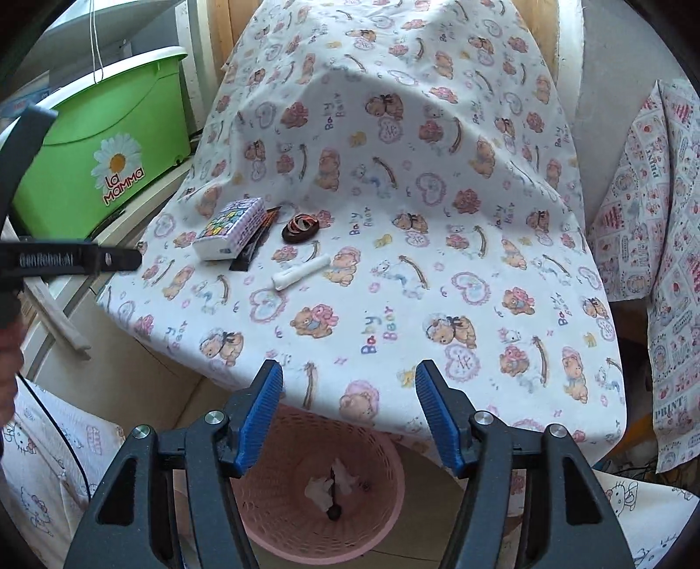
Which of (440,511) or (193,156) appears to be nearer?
(440,511)

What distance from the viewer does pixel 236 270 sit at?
235mm

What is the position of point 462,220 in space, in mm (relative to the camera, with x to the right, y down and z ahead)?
(120, -79, 261)

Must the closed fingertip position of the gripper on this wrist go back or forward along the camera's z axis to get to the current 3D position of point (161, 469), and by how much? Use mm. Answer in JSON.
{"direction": "back", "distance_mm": 76}

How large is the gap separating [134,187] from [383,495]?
0.681 meters

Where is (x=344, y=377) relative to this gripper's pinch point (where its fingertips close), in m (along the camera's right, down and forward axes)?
(-0.004, 0.015, 0.032)

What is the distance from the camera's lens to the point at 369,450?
0.388 metres

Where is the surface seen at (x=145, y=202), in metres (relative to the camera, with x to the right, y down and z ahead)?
(-0.354, -0.160, 0.346)

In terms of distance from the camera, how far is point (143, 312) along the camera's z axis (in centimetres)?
20.6

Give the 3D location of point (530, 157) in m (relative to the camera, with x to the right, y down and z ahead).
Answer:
(0.239, -0.181, 0.261)

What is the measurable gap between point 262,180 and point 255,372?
23.5cm

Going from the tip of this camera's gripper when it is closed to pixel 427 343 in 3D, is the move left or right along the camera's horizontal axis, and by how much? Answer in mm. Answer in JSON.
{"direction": "right", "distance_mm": 51}

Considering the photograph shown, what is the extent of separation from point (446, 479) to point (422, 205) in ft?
1.650

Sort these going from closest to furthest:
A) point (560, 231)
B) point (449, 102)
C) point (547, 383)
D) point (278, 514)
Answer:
point (547, 383) → point (449, 102) → point (560, 231) → point (278, 514)

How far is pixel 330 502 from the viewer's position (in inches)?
16.07

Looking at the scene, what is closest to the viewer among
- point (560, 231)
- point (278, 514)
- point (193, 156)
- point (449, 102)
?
point (449, 102)

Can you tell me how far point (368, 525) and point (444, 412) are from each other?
360 millimetres

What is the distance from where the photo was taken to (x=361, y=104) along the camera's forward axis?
0.219m

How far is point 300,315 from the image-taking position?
19.7cm

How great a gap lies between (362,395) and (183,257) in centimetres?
24.4

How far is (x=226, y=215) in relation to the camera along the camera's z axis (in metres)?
0.246

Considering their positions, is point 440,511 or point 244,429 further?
point 440,511

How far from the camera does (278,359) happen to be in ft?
0.567

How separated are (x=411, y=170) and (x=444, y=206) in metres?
0.052

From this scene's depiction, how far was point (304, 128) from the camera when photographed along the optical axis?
25.0cm

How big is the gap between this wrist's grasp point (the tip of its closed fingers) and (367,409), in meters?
0.037

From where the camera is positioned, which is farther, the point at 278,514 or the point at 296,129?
the point at 278,514
